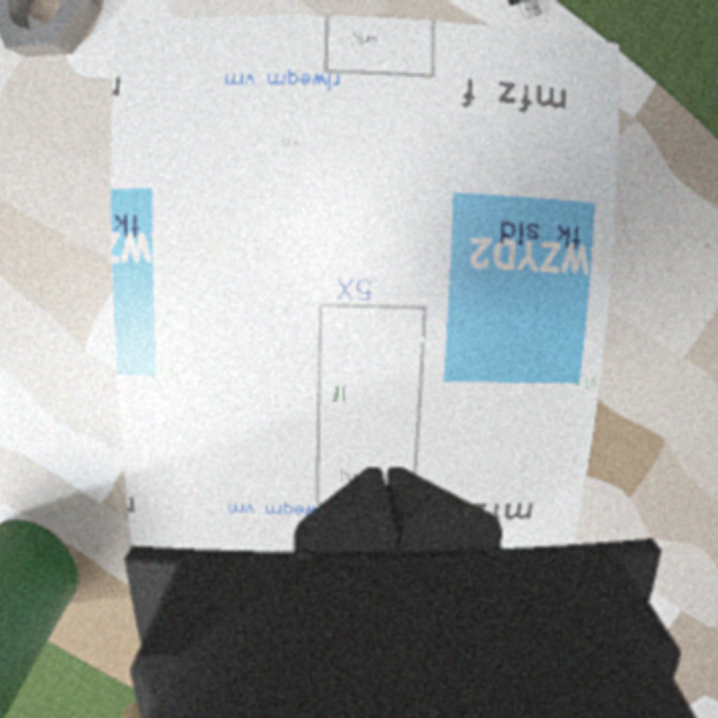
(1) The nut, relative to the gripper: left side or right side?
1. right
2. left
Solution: 2
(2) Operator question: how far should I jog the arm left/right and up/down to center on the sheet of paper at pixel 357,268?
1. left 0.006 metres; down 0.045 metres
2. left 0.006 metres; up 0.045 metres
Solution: 2
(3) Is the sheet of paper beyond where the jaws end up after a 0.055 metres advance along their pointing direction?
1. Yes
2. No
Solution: 1
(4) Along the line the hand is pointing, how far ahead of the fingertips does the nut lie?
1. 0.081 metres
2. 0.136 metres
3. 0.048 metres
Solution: 1
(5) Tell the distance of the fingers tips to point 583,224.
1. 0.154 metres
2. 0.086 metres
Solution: 1
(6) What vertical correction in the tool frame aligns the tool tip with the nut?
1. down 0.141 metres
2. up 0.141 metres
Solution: 2
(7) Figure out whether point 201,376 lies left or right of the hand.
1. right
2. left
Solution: 2
